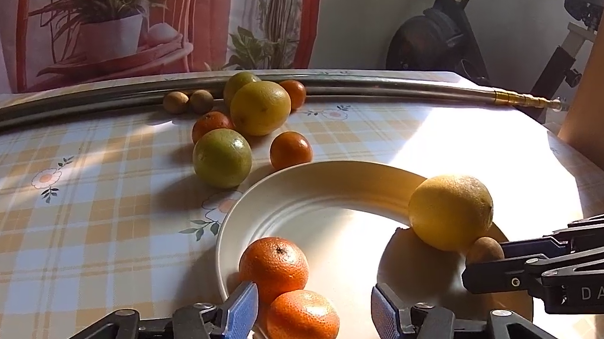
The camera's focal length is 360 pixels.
To grasp the yellow-green fruit seen at [259, 108], the gripper must open about 59 mm.
The estimated width of the green fruit seen at [222, 159] is 45 mm.
Between the orange seen at [301, 320] and the yellow-green fruit seen at [259, 108], the one lying at greater depth is the yellow-green fruit.
